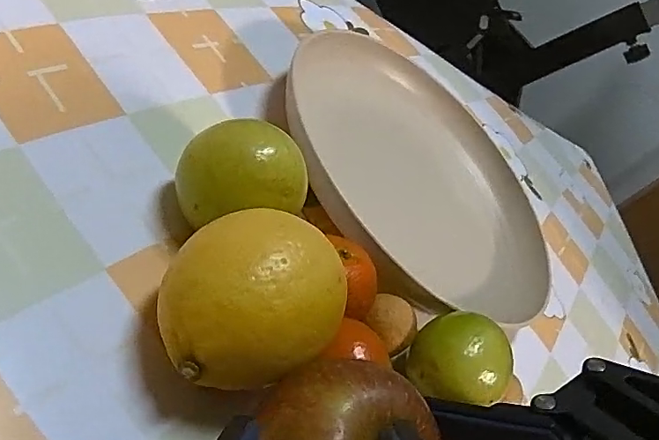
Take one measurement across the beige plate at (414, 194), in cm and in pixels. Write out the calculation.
True span ≈ 18.6 cm
Opposite edges: (307, 39), (520, 325)
Span in the image = √((520 − 307)² + (325 − 39)²) = 357 px
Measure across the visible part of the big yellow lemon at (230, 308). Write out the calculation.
True span ≈ 6.0 cm
Opposite edges: (165, 348), (334, 247)
Span in the image = √((334 − 165)² + (348 − 247)²) = 197 px
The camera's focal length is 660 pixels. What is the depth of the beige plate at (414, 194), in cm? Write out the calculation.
Depth = focal length × true span ÷ span in the image = 660 × 18.6 ÷ 357 = 34.4 cm
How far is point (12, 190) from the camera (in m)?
0.198
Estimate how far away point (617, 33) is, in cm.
108.5
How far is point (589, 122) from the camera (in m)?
1.433
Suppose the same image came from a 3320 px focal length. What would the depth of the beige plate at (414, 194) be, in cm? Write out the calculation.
Depth = focal length × true span ÷ span in the image = 3320 × 18.6 ÷ 357 = 173.0 cm
